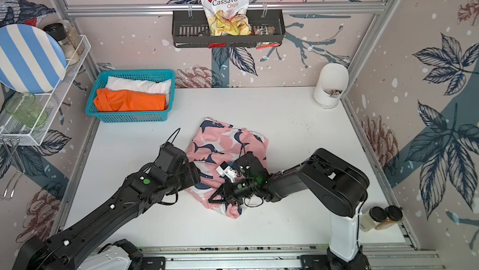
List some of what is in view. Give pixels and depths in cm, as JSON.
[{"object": "orange cloth", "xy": [105, 99], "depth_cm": 108.1}, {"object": "white shorts", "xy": [163, 88], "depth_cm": 113.9}, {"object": "beige spice jar", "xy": [73, 36], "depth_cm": 86.5}, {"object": "blue white striped plate", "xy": [27, 59], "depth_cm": 74.1}, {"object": "white mannequin head", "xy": [334, 77], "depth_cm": 112.1}, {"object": "teal plastic basket", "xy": [138, 95], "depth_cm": 111.8}]
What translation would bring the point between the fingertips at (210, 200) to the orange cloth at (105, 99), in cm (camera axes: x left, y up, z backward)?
45.0, 35.7, -20.7
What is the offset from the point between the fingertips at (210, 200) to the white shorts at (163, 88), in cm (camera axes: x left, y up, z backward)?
21.1, 41.1, -26.4
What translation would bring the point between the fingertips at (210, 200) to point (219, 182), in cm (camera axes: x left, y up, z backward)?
-3.4, 5.1, -4.4
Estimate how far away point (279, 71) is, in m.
1.233
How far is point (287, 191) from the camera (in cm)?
67.6
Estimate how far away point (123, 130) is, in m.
1.090
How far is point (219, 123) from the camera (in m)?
1.097
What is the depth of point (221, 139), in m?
1.056
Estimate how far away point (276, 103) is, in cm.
117.6
